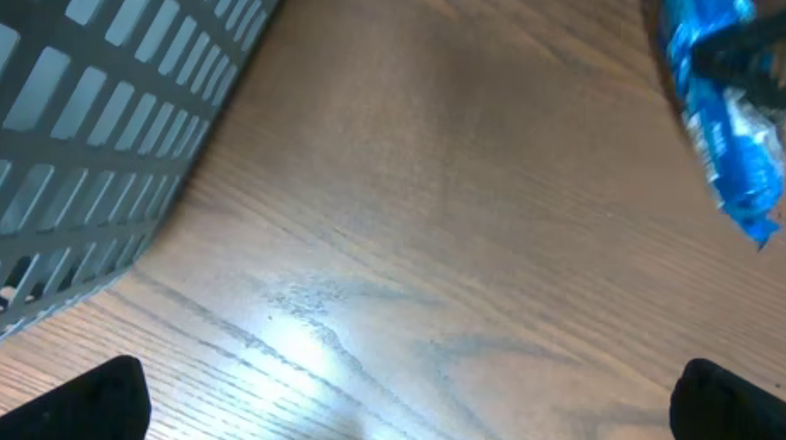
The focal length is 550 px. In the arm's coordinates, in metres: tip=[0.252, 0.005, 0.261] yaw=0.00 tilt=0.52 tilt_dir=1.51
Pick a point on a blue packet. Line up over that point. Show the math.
Blue packet: pixel (706, 0)
Where the gripper would land: (390, 273)
Offset right in the picture ≈ 0.180 m
Offset up in the picture ≈ 0.161 m
Picture right, in the arm's axes = (cos(yaw), sin(yaw)) = (cos(0.00), sin(0.00)) = (1.000, 0.000)
Picture up, in the arm's axes = (-sin(yaw), cos(yaw)) = (0.000, 1.000)
Move = offset right × picture right + offset up × picture up = 0.180 × (1.000, 0.000) + 0.161 × (0.000, 1.000) = (0.180, 0.161) m
Target = tip + move = (0.252, 0.005) + (0.180, 0.161) = (0.432, 0.166) m
Length of the move = √(0.180² + 0.161²) = 0.241 m
Lined up before moving (within 0.02 m)? 0.241 ≥ 0.02, so no
